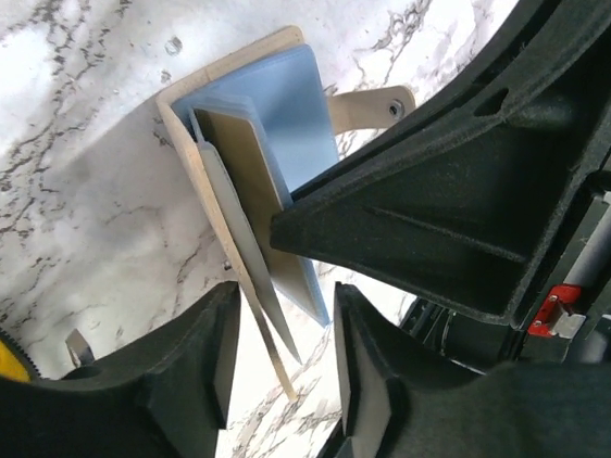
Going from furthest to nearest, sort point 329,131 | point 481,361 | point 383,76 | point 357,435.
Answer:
point 481,361
point 383,76
point 329,131
point 357,435

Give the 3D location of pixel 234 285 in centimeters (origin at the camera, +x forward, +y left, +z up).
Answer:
(13.9, 2.3, -1.9)

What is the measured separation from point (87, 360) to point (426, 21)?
28.7cm

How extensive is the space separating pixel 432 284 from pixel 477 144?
0.047 meters

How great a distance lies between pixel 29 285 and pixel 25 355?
0.025m

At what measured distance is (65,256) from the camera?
0.153m

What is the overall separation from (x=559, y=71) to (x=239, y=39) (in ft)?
0.452

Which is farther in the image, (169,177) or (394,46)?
(394,46)

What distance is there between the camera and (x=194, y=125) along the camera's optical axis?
0.159 meters

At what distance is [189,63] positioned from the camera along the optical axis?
0.173 metres

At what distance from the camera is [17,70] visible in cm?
13.2

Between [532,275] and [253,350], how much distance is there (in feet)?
0.524

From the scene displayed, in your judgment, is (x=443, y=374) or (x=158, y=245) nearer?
(x=443, y=374)

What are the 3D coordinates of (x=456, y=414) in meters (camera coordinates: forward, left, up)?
(0.042, -0.015, -0.018)

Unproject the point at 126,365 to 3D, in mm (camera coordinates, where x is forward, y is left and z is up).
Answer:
(76, 32, -25)

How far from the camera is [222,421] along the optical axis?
0.115 m

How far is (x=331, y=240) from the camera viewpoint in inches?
5.46

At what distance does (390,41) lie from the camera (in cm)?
26.9

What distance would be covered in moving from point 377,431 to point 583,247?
79mm

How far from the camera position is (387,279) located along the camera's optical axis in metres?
0.138

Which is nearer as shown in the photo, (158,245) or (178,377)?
(178,377)

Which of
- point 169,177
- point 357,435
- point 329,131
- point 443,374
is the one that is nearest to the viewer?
point 443,374

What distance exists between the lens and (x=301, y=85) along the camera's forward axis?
191mm
